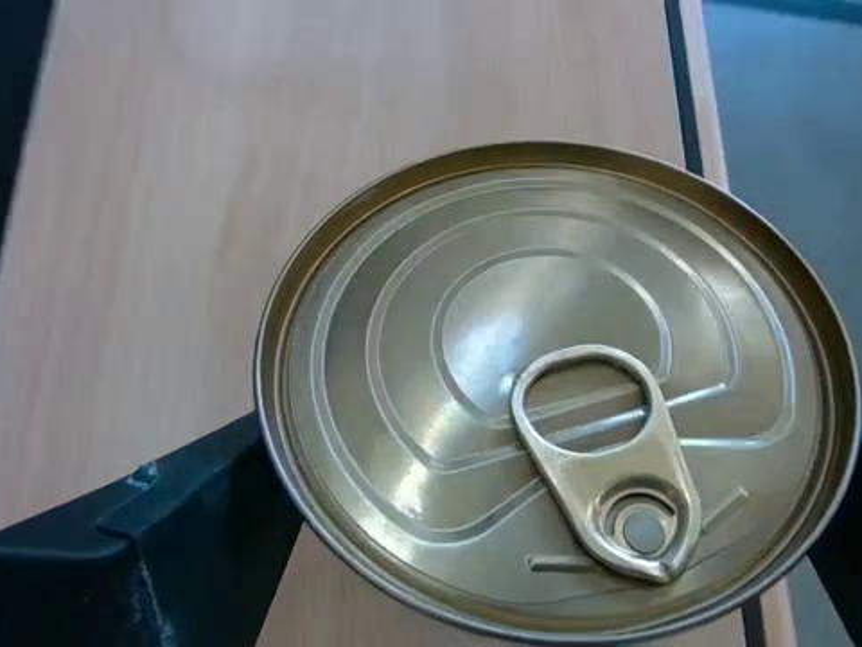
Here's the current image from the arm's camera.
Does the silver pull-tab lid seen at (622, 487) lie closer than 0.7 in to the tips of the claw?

no

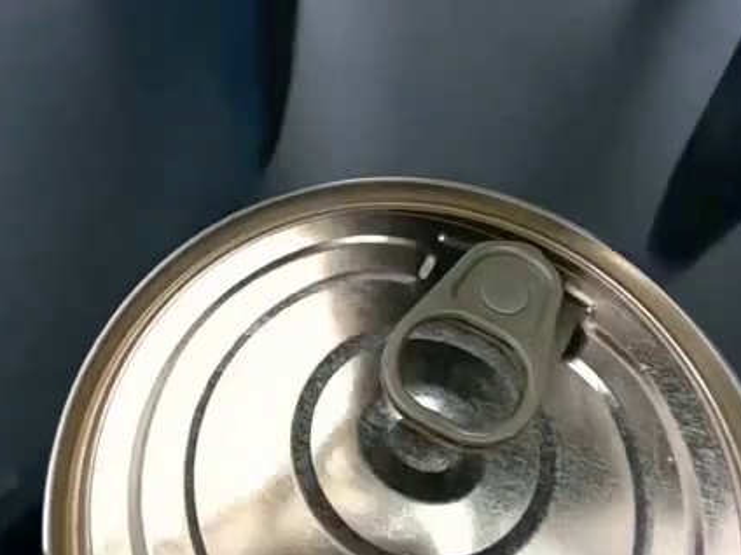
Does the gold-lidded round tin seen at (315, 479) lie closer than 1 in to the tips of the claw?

no

